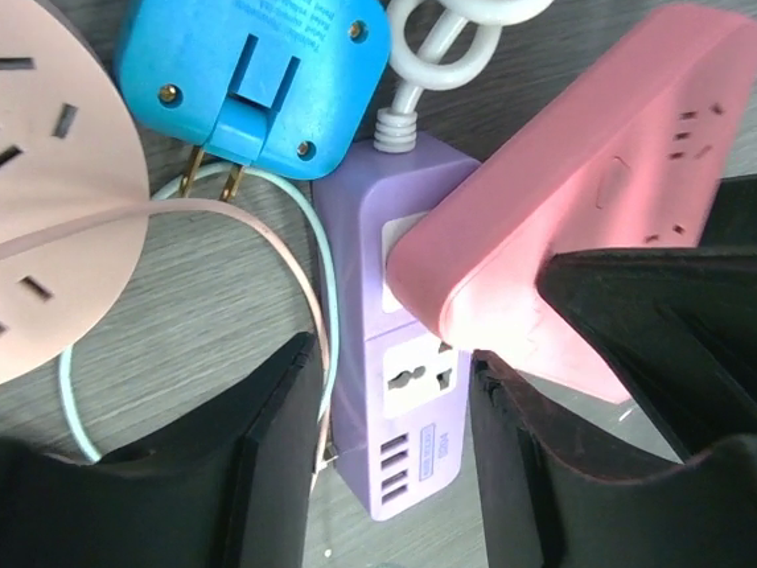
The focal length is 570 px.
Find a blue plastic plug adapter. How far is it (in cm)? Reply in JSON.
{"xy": [254, 49], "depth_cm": 14.4}
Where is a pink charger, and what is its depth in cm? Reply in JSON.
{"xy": [600, 178], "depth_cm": 16.4}
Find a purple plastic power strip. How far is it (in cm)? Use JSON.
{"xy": [398, 408], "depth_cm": 21.8}
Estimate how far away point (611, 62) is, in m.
0.174
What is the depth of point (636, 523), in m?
0.049
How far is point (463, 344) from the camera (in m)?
0.166
